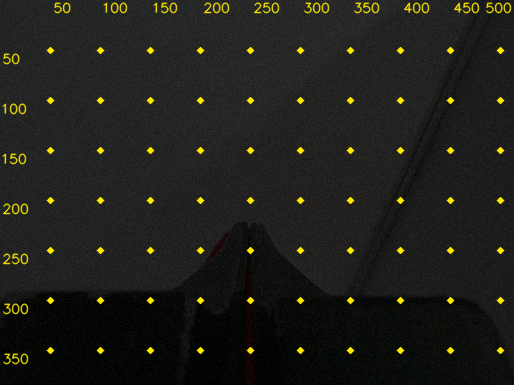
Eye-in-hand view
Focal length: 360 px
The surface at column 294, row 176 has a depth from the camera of 74.0 cm.
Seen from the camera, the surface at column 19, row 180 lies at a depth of 66.1 cm.
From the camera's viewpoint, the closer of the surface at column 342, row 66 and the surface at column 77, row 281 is the surface at column 342, row 66.
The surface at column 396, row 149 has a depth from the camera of 74.4 cm.
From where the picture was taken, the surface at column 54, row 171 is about 66.1 cm away.
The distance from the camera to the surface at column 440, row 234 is 74.3 cm.
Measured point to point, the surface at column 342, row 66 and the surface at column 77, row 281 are 71.8 cm apart.
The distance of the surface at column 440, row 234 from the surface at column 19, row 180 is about 84.1 cm.
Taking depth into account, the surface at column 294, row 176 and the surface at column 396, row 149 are 22.0 cm apart.
